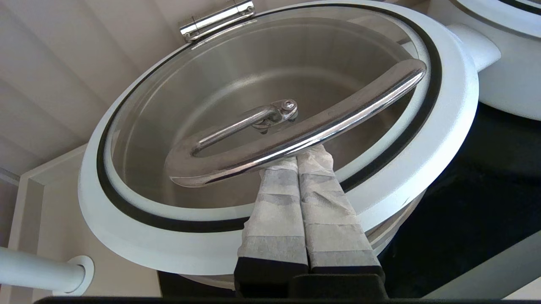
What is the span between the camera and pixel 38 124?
429 mm

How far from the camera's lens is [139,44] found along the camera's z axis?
15.99 inches

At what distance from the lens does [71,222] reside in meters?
0.41

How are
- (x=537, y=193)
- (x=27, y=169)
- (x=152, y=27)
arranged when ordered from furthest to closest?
(x=27, y=169) → (x=152, y=27) → (x=537, y=193)

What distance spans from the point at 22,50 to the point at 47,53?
0.03m

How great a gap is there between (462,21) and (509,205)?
218 mm

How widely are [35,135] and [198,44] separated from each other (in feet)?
1.03

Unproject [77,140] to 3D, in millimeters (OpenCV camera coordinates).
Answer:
(-330, -31, 474)

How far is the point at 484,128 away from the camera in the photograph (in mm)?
358

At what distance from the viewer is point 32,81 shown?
1.263 ft

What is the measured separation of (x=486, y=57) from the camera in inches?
11.53

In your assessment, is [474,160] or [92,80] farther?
[92,80]

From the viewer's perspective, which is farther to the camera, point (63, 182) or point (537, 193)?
point (63, 182)

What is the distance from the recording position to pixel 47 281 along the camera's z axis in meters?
0.32

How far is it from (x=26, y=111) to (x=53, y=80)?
0.226 ft

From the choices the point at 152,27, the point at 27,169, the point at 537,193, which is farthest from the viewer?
the point at 27,169

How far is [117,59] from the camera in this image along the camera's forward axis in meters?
0.41

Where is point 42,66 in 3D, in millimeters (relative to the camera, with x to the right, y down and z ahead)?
(-312, -127, 377)

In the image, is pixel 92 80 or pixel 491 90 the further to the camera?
pixel 92 80

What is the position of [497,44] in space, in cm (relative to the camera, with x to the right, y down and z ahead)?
(24.7, -12.4, 29.1)

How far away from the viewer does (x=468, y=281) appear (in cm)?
27.4

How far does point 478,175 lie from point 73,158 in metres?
0.60

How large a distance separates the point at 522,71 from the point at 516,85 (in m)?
0.02
